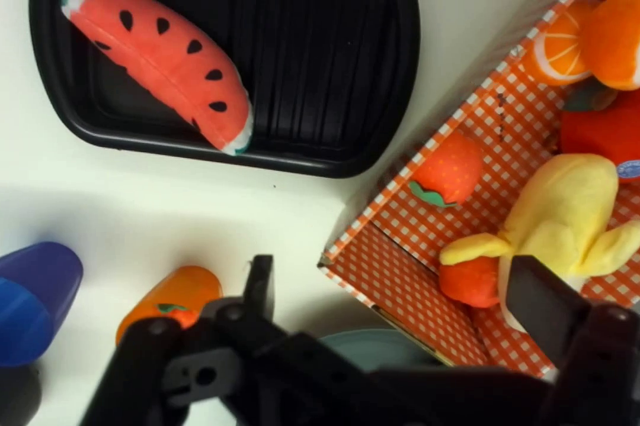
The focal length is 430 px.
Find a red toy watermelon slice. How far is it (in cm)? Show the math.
Location: (178, 77)
Opposite edges: (142, 87), (195, 25)
Size in pixels = √((195 - 142)² + (87 - 25)²) = 82 px
Real size ≈ 5.3 cm
Depth = focal length · real size / size in pixels = 430 · 5.3 / 82 = 27.8 cm
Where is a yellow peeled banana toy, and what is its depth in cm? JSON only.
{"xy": [570, 194], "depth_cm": 26.9}
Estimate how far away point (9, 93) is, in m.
0.328
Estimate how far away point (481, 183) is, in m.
0.348
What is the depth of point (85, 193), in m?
0.357
